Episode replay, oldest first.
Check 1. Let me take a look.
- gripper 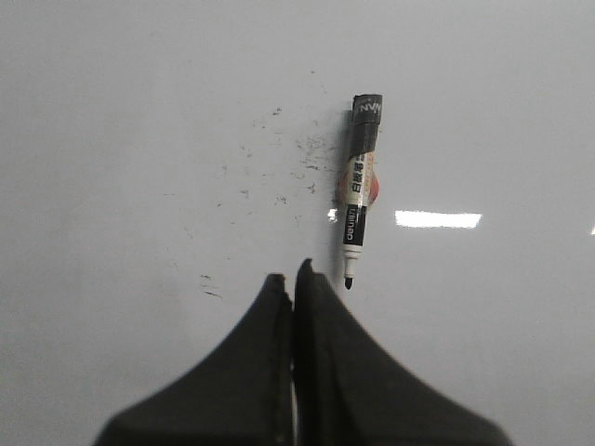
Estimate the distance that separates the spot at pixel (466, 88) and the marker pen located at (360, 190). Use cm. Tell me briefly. 12.3 centimetres
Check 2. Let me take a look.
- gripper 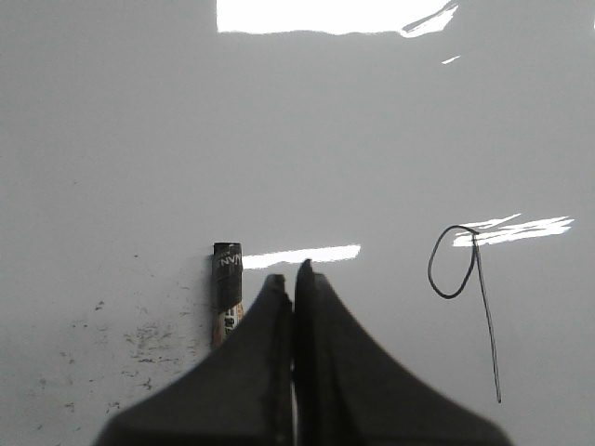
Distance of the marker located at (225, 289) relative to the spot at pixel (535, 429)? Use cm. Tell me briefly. Straight line: 29.0 centimetres.
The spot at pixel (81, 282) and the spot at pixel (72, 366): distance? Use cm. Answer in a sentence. My estimate is 5.7 centimetres.
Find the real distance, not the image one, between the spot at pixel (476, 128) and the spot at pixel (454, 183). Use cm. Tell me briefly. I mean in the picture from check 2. About 5.9 centimetres, straight-line.
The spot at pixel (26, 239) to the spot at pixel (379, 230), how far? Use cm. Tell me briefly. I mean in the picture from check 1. Roughly 26.2 centimetres in a straight line.
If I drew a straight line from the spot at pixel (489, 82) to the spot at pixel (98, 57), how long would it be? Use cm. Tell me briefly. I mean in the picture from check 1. Roughly 30.1 centimetres.
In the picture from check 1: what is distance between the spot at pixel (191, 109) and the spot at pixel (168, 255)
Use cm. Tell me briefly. Around 11.2 centimetres, point to point.
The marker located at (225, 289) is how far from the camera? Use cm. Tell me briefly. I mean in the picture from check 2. 32.3 centimetres from the camera.
